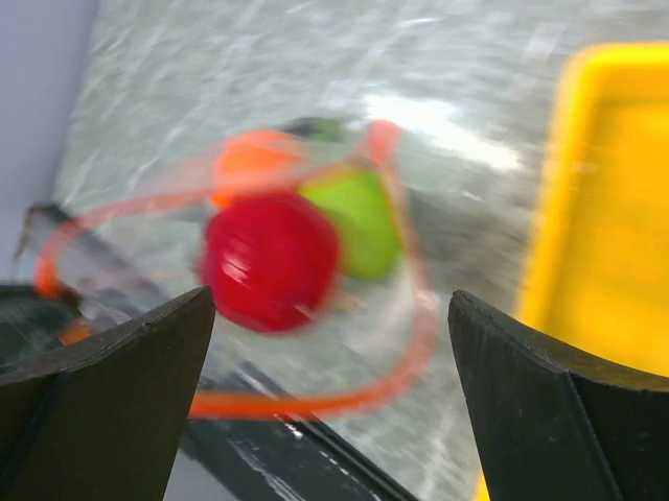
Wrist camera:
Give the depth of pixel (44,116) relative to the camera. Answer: Depth: 21.3 in.
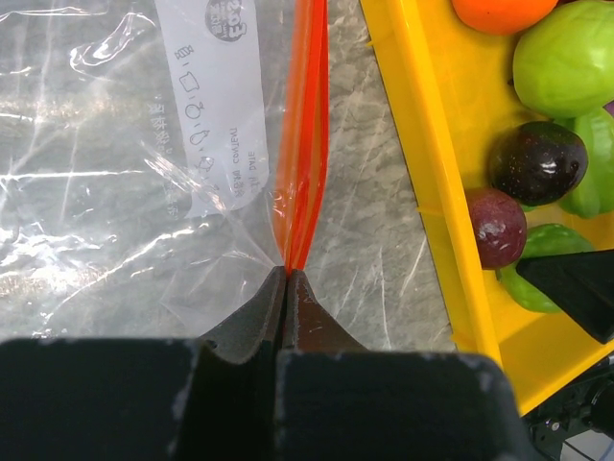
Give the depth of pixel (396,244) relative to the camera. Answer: Depth: 12.0 in.
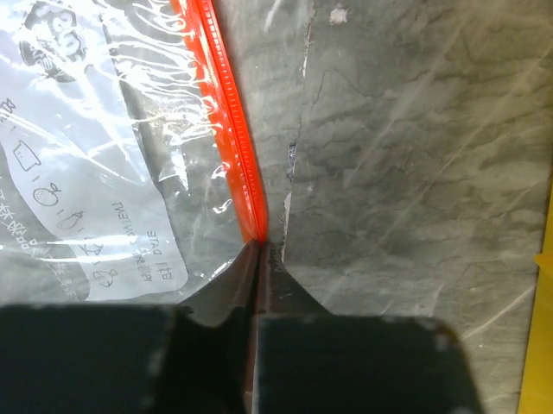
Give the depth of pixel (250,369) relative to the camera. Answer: Depth: 2.2 in.
